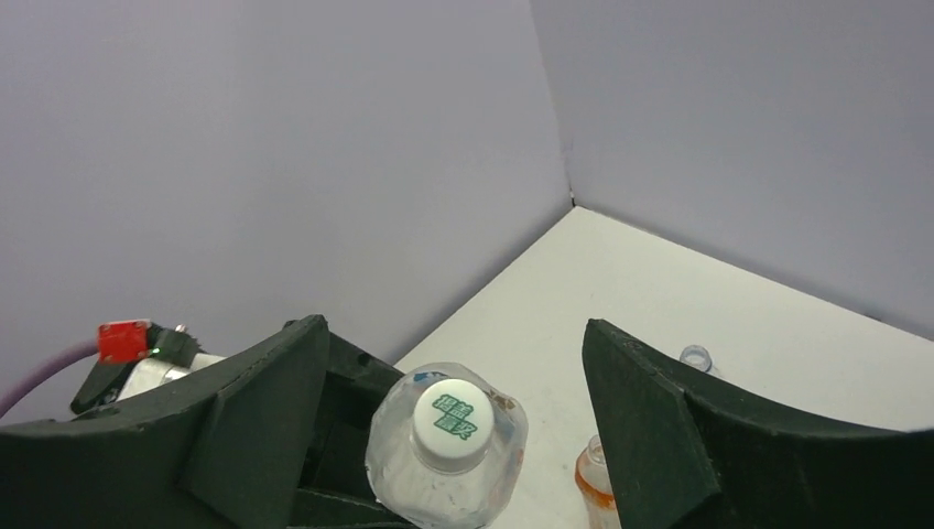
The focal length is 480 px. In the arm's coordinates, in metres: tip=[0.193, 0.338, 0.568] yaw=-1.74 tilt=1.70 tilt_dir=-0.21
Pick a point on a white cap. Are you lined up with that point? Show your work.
White cap: at (452, 418)
Spot straight below the gripper: (490, 398)
Gap right in the image ≈ -0.015 m
Gap up in the image ≈ -0.006 m
Image right, in the arm's axes = (cos(yaw), sin(yaw)) = (cos(-1.74), sin(-1.74)) = (-0.168, -0.986)
Image up, in the arm's axes = (-sin(yaw), cos(yaw)) = (0.986, -0.168)
Move = gap right × image right + gap up × image up = -0.015 × (-0.168, -0.986) + (-0.006) × (0.986, -0.168) = (-0.003, 0.016) m
Goal = tip + move = (0.193, 0.338) + (-0.003, 0.016) = (0.190, 0.354) m
Length of the move = √((-0.003)² + 0.016²) = 0.016 m
Lined up (within 0.02 m)? 0.016 < 0.02, so yes
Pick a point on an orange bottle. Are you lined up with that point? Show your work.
Orange bottle: at (592, 476)
Spot straight below the gripper: (490, 398)
Gap right in the image ≈ 0.019 m
Gap up in the image ≈ 0.111 m (measured parallel to the ground, though from here the point appears below the landing spot)
Image right, in the arm's axes = (cos(yaw), sin(yaw)) = (cos(-1.74), sin(-1.74)) = (-0.168, -0.986)
Image up, in the arm's axes = (-sin(yaw), cos(yaw)) = (0.986, -0.168)
Move = gap right × image right + gap up × image up = 0.019 × (-0.168, -0.986) + 0.111 × (0.986, -0.168) = (0.106, -0.037) m
Goal = tip + move = (0.193, 0.338) + (0.106, -0.037) = (0.299, 0.301) m
Length of the move = √(0.106² + (-0.037)²) = 0.112 m
Lined up (within 0.02 m)? 0.112 ≥ 0.02, so no
